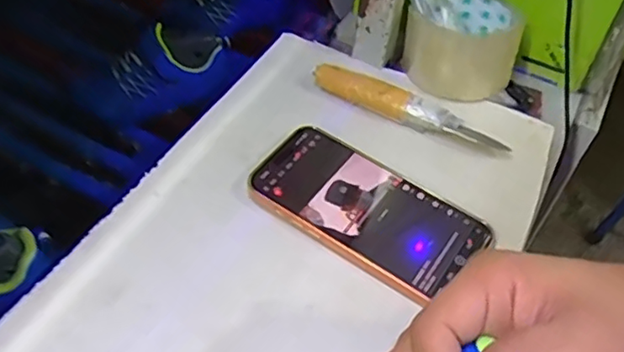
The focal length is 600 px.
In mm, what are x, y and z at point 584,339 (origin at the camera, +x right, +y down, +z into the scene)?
(98, 59, 215)

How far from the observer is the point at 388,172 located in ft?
1.405

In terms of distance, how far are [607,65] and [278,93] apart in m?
0.309

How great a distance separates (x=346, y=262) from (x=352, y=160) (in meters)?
0.087

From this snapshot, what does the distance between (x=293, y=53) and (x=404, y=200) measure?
18.4cm

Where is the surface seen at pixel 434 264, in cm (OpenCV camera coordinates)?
(8.0, 5.7, 38.9)

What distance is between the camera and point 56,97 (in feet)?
1.890

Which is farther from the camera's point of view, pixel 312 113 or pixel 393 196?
pixel 312 113

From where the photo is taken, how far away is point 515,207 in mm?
431

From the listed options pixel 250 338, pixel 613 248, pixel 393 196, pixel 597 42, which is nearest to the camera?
pixel 250 338

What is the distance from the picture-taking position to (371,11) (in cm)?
49.0

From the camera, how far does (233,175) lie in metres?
0.433

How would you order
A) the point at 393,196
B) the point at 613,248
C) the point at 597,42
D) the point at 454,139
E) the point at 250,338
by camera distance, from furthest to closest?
the point at 613,248 → the point at 597,42 → the point at 454,139 → the point at 393,196 → the point at 250,338

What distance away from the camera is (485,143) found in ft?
1.521

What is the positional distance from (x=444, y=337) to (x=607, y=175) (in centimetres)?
164.8

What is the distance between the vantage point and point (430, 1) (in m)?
0.494

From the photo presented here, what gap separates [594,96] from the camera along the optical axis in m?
0.581

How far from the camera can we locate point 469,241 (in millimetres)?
401

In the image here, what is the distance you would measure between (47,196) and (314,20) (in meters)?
0.337

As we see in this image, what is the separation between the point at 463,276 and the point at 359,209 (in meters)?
0.166

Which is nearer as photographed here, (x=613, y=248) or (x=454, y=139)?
(x=454, y=139)

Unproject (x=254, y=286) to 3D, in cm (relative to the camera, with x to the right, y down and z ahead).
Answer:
(-3.7, 7.1, 38.4)

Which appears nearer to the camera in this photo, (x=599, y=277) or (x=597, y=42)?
(x=599, y=277)
